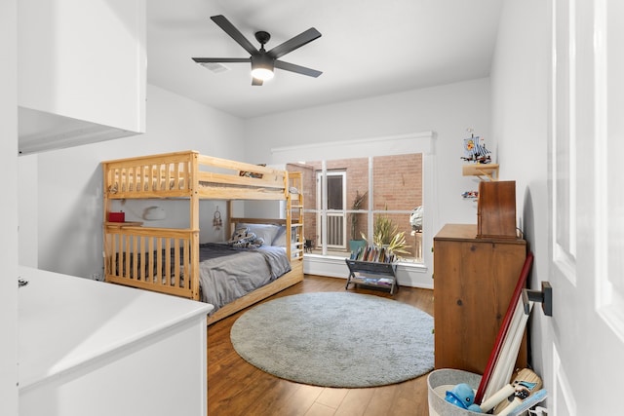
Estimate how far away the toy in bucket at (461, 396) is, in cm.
128.5
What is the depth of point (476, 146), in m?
2.633
